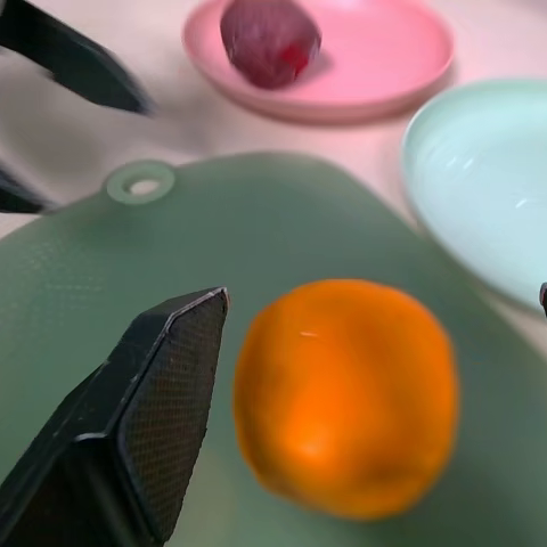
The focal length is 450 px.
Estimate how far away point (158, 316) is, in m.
0.074
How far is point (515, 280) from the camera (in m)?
0.211
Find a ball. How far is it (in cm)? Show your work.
Location: (344, 393)
Endpoints: (347, 279), (347, 516)
Span in pixels = 516 - 279 = 237 px
Real span ~ 6.2 cm
Distance = focal length * real span / span in pixels = 450 * 6.2 / 237 = 11.8 cm
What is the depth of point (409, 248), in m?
0.222
